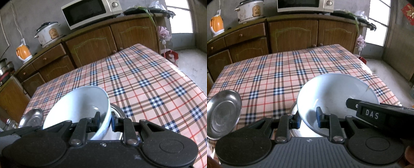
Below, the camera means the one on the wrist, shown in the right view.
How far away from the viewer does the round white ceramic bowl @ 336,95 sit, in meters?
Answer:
0.182 meters
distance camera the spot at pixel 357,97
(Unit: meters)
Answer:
0.164 meters
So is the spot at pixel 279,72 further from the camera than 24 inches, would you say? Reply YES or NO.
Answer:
NO
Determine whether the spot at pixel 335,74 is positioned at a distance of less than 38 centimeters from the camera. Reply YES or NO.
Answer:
YES
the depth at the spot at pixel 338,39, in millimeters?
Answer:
732 millimeters
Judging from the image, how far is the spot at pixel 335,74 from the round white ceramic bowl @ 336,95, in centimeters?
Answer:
4.1 centimeters
